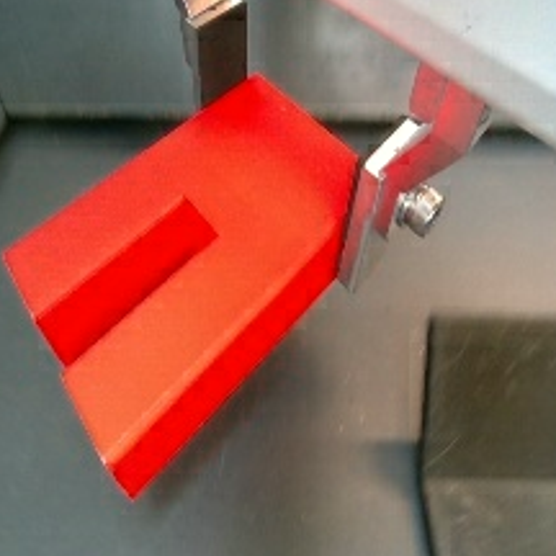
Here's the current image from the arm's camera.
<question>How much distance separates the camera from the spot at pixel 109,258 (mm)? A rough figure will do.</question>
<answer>120 millimetres</answer>
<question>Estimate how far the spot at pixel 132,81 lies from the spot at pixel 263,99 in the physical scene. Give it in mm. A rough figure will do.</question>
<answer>102 millimetres</answer>
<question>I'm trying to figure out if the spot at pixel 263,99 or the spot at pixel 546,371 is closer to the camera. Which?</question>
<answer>the spot at pixel 546,371</answer>
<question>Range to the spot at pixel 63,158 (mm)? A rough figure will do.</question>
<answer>218 millimetres</answer>
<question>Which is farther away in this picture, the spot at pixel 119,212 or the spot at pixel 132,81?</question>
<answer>the spot at pixel 132,81</answer>
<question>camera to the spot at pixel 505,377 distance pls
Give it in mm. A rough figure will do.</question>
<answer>130 millimetres</answer>
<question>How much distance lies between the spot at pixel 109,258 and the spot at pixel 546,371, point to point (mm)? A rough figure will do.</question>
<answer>139 millimetres</answer>
